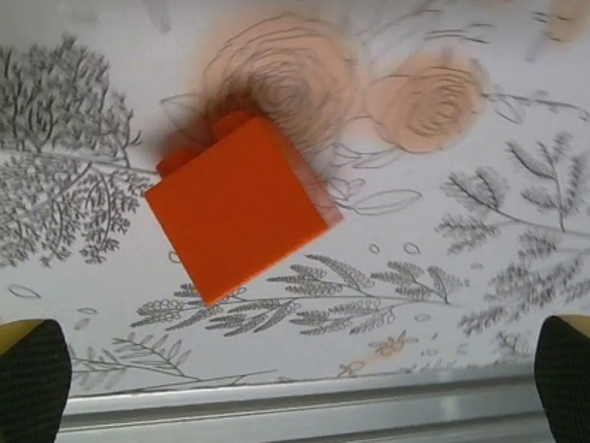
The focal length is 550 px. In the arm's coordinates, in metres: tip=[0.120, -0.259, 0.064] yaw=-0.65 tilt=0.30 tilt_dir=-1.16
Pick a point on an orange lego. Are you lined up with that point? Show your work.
Orange lego: at (236, 204)
Spot straight below the gripper: (266, 239)
Gap right in the picture ≈ -0.004 m
Gap up in the picture ≈ 0.004 m
Picture right, in the arm's axes = (cos(yaw), sin(yaw)) = (cos(-0.65), sin(-0.65)) = (0.796, -0.605)
Picture up, in the arm's axes = (-sin(yaw), cos(yaw)) = (0.605, 0.796)
Move = gap right * picture right + gap up * picture up = -0.004 * (0.796, -0.605) + 0.004 * (0.605, 0.796) = (-0.001, 0.006) m
New position = tip + move = (0.120, -0.259) + (-0.001, 0.006) = (0.119, -0.253) m
Distance to move = sqrt((-0.001)^2 + 0.006^2) = 0.006 m
Lined up (within 0.02 m)? 0.006 < 0.02, so yes
